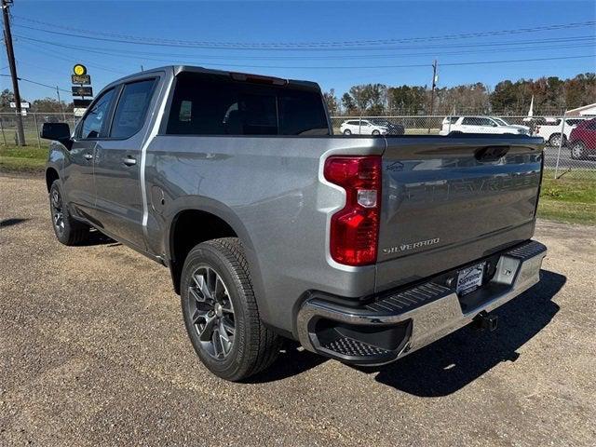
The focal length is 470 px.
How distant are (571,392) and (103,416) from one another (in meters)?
2.79

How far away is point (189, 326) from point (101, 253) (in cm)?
284

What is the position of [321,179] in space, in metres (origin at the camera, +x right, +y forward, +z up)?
(0.11, 2.16, 0.20)

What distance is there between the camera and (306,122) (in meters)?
4.49

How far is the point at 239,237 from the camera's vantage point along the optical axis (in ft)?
8.64

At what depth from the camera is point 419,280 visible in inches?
96.8

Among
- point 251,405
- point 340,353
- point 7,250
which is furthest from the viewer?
point 7,250

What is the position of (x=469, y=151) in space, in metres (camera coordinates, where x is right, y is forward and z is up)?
(0.93, 2.52, 0.39)

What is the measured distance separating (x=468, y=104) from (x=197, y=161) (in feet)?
266

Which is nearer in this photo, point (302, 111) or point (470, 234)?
point (470, 234)

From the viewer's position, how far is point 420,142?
2195mm

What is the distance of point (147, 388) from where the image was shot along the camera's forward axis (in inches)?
112

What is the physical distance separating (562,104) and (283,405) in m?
81.3

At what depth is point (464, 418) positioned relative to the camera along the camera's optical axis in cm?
261

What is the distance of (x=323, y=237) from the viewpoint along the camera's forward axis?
2.17 meters

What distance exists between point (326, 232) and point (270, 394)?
48.3 inches

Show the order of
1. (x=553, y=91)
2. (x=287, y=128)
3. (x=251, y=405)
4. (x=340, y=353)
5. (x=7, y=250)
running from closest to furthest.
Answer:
(x=340, y=353), (x=251, y=405), (x=287, y=128), (x=7, y=250), (x=553, y=91)

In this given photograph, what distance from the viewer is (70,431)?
2.46 meters

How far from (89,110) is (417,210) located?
4017mm

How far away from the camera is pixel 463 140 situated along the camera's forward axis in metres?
2.47

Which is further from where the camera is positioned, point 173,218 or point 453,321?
point 173,218

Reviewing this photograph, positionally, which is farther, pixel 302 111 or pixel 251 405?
pixel 302 111

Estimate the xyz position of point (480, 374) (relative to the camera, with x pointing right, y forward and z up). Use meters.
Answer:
(1.21, 3.08, -1.00)
